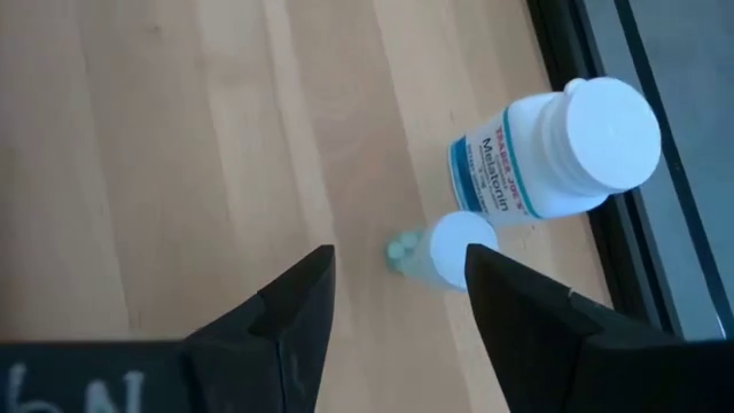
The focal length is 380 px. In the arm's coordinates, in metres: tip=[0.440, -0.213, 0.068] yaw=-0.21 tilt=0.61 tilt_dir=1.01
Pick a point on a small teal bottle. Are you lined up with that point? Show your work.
Small teal bottle: pixel (442, 252)
Going straight down, the gripper lands at: (352, 274)
Gap right in the image ≈ 0.018 m
Gap up in the image ≈ 0.006 m
Image right, in the arm's axes = (cos(yaw), sin(yaw)) = (cos(-0.21), sin(-0.21)) = (0.978, -0.208)
Image up, in the arm's axes = (-sin(yaw), cos(yaw)) = (0.208, 0.978)
Move = gap right * image right + gap up * image up = 0.018 * (0.978, -0.208) + 0.006 * (0.208, 0.978) = (0.019, 0.002) m
New position = tip + move = (0.440, -0.213) + (0.019, 0.002) = (0.459, -0.211) m
Length of the move = sqrt(0.019^2 + 0.002^2) = 0.019 m
Lined up (within 0.02 m)? 0.019 < 0.02, so yes
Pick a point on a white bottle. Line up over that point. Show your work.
White bottle: pixel (551, 155)
Going straight down, the gripper lands at: (352, 274)
Gap right in the image ≈ 0.054 m
Gap up in the image ≈ 0.039 m
Image right, in the arm's axes = (cos(yaw), sin(yaw)) = (cos(-0.21), sin(-0.21)) = (0.978, -0.208)
Image up, in the arm's axes = (-sin(yaw), cos(yaw)) = (0.208, 0.978)
Move = gap right * image right + gap up * image up = 0.054 * (0.978, -0.208) + 0.039 * (0.208, 0.978) = (0.061, 0.027) m
New position = tip + move = (0.440, -0.213) + (0.061, 0.027) = (0.501, -0.186) m
Length of the move = sqrt(0.061^2 + 0.027^2) = 0.067 m
Lined up before moving (within 0.02 m)? 0.067 >= 0.02, so no
